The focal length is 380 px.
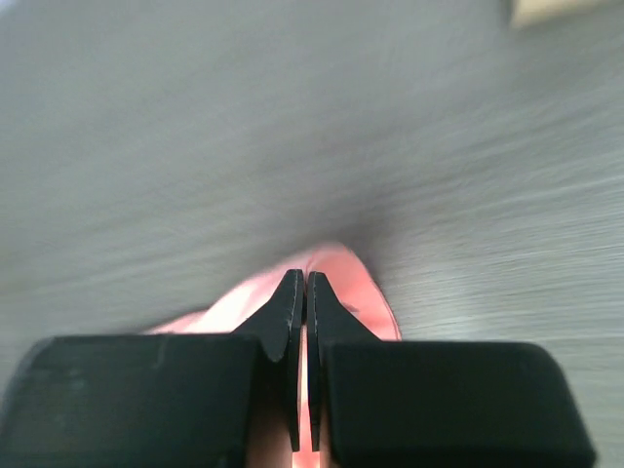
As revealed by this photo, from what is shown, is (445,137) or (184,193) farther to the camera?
(184,193)

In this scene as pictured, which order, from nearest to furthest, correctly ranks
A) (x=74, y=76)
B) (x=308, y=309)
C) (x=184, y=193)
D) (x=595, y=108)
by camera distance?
(x=308, y=309) → (x=595, y=108) → (x=184, y=193) → (x=74, y=76)

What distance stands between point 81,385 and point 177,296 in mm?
365

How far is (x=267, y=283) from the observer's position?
1.074 ft

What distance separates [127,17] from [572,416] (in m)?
0.458

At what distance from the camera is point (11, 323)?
1.647 ft

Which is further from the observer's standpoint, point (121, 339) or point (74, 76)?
point (74, 76)

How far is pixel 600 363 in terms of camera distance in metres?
0.236

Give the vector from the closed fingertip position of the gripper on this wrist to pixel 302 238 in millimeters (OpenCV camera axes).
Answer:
(-6, -14, 163)

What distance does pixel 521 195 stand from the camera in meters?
0.246

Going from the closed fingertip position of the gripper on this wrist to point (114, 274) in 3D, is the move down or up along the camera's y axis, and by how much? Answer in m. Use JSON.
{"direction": "down", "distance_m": 0.026}

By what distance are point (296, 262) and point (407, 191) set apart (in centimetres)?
10.6

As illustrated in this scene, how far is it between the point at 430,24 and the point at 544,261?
0.176 metres

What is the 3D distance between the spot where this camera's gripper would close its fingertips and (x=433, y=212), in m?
0.152

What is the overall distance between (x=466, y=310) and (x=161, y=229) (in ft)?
0.936

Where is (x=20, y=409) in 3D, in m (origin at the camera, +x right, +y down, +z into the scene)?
(-0.024, 0.014, 0.031)

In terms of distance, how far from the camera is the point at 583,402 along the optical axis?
24.2 cm

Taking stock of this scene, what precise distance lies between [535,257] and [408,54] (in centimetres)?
16.3

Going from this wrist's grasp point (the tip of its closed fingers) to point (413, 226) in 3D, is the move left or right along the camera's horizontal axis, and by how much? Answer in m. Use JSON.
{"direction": "right", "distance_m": 0.075}

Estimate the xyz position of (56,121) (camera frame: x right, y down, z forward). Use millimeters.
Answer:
(-292, -127, 428)

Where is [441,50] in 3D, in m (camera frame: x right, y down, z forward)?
(0.087, -0.125, 0.258)

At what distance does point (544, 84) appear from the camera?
0.235 metres

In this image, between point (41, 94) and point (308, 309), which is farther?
point (41, 94)

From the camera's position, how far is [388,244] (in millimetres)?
284

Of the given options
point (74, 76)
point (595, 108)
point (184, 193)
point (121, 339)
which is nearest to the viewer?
point (121, 339)

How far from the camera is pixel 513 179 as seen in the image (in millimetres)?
247

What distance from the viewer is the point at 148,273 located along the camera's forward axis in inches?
15.30
